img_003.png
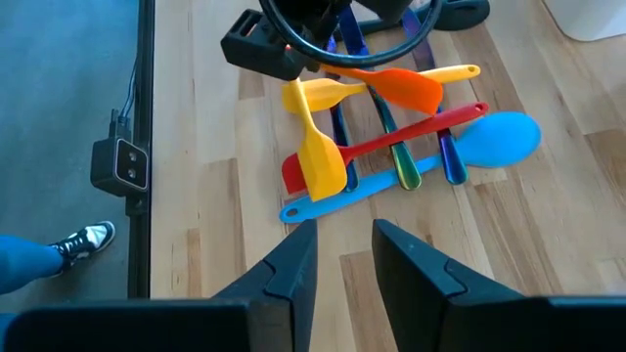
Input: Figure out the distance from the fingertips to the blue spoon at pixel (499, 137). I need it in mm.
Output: 273
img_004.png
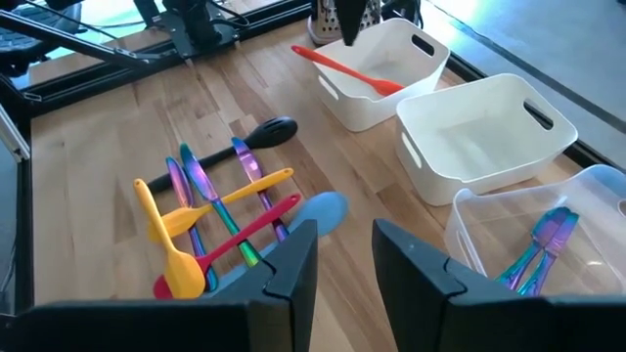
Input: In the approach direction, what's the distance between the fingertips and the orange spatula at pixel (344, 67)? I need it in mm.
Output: 432
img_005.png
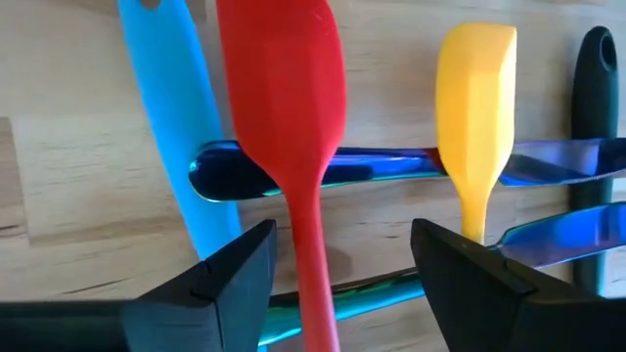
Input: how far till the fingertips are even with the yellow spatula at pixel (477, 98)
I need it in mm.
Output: 29
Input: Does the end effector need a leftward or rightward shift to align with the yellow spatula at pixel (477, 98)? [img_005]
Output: right
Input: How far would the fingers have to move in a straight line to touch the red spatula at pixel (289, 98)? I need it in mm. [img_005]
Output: 48
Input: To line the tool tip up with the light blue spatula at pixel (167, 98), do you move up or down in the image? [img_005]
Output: up
